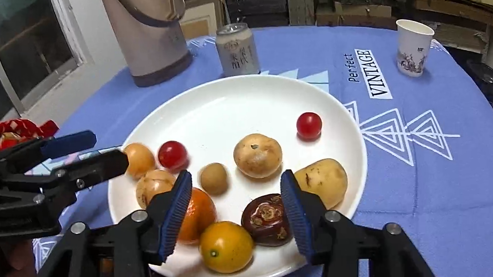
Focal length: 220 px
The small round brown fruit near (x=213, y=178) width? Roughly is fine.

3 centimetres

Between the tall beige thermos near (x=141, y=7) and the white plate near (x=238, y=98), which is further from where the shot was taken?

The tall beige thermos

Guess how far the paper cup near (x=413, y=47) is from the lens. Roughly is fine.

24 centimetres

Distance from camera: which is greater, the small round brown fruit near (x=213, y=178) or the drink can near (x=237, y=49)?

The drink can

